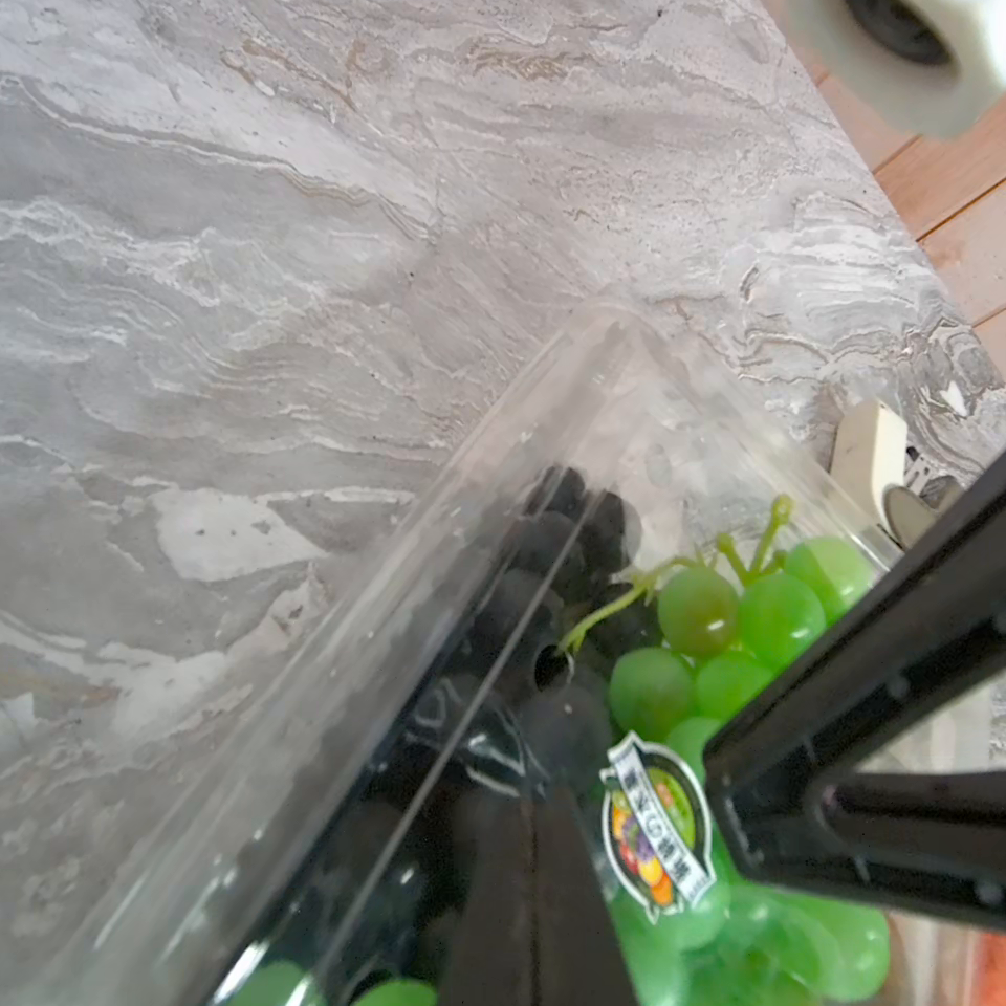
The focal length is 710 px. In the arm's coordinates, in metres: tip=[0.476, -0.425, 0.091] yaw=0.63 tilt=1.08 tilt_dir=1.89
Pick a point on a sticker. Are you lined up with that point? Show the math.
Sticker: at (659, 828)
Where the gripper would land if lowered vertically: (458, 827)
Error right in the image: about 0.026 m
Error up in the image: about 0.000 m
Image right, in the arm's axes = (cos(yaw), sin(yaw)) = (cos(0.63), sin(0.63)) = (0.808, 0.589)
Image up, in the arm's axes = (-sin(yaw), cos(yaw)) = (-0.589, 0.808)
Move = error right * image right + error up * image up = 0.026 * (0.808, 0.589) + 0.000 * (-0.589, 0.808) = (0.021, 0.015) m
Goal = tip + move = (0.476, -0.425) + (0.021, 0.015) = (0.497, -0.410) m
Length of the move = sqrt(0.021^2 + 0.015^2) = 0.026 m
Lined up (within 0.02 m)? 0.026 >= 0.02, so no
